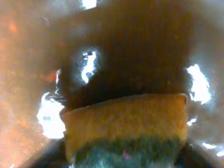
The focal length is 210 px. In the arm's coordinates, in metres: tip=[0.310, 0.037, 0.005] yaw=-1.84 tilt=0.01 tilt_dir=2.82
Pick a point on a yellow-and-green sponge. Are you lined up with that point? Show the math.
Yellow-and-green sponge: pixel (123, 122)
Spot straight below the gripper: (120, 143)
Gap right in the image ≈ 0.001 m
Gap up in the image ≈ 0.018 m
Image right, in the arm's axes = (cos(yaw), sin(yaw)) = (cos(-1.84), sin(-1.84)) = (-0.266, -0.964)
Image up, in the arm's axes = (-sin(yaw), cos(yaw)) = (0.964, -0.266)
Move = gap right · image right + gap up · image up = 0.001 · (-0.266, -0.964) + 0.018 · (0.964, -0.266) = (0.017, -0.006) m
Target = tip + move = (0.310, 0.037) + (0.017, -0.006) = (0.327, 0.031) m
Distance to move = √(0.017² + (-0.006)²) = 0.018 m
Lined up (within 0.02 m)? 0.018 < 0.02, so yes
